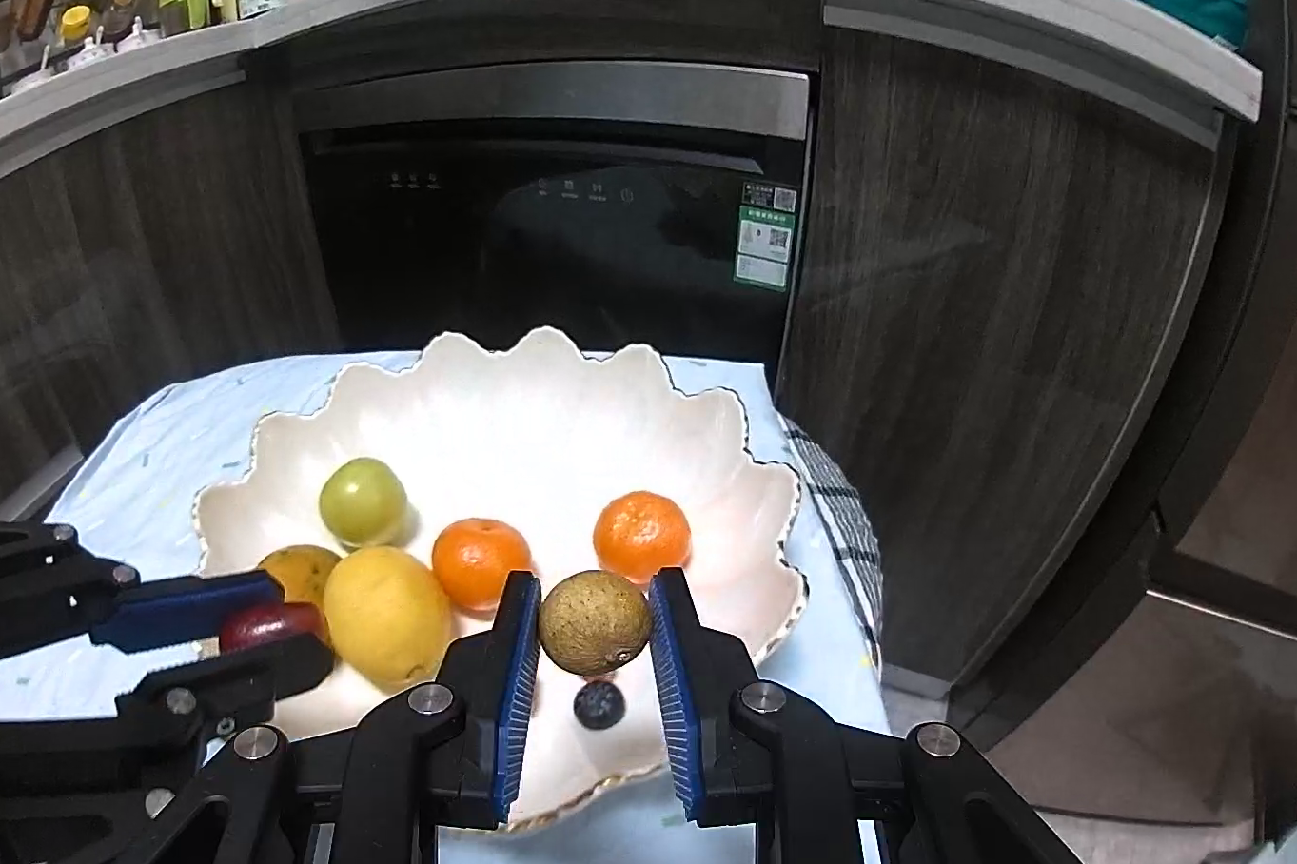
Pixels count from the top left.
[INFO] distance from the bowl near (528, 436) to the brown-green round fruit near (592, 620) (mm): 243
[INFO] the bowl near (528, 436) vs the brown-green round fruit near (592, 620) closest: brown-green round fruit
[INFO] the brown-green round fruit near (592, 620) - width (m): 0.022
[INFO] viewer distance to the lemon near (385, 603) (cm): 21.6
